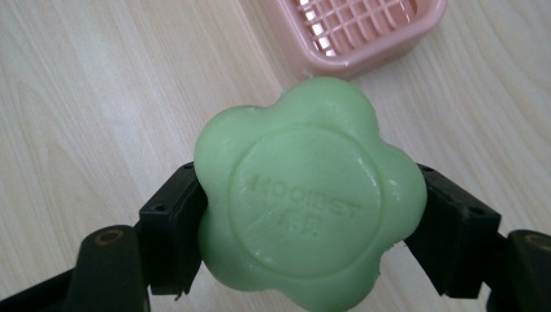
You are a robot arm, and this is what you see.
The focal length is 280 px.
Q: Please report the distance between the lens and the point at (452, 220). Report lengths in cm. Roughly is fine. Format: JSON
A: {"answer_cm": 7}
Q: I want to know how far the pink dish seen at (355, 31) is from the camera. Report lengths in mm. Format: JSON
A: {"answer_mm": 160}
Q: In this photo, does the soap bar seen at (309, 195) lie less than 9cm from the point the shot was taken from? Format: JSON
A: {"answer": true}
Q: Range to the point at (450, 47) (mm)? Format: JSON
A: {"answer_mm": 177}
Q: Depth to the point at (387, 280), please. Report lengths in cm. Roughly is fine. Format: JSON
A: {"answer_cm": 17}
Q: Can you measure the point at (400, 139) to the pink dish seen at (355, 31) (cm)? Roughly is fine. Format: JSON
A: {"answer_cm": 7}
